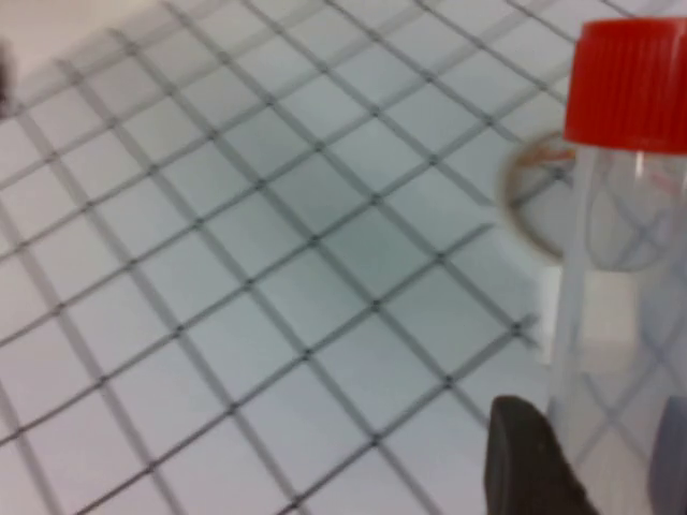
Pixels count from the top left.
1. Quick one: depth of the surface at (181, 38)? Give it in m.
About 0.42 m from the camera.
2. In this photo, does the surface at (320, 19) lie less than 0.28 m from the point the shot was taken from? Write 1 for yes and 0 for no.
0
